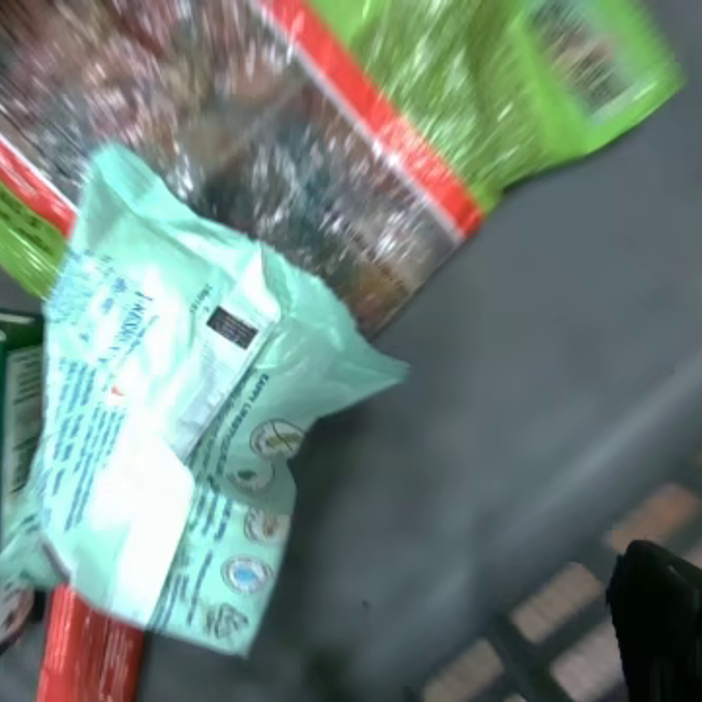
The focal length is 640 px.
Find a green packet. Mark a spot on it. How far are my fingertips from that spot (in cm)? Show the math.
Where the fingertips would meet: at (295, 577), depth ~ 9.5 cm
Green packet: at (207, 350), depth ~ 13.3 cm
Forward = object depth - fingertip depth = 13.3 - 9.5 = 3.8 cm
Right of the fingertips ~ -1.9 cm
Down from the fingertips ~ -3.4 cm
Straight-line distance = sqrt(forward**2 + right**2 + down**2) = sqrt(3.8**2 + (-1.9)**2 + (-3.4)**2) = 5.4 cm
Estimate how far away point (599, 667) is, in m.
0.160
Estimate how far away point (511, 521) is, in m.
0.201
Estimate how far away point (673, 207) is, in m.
0.188
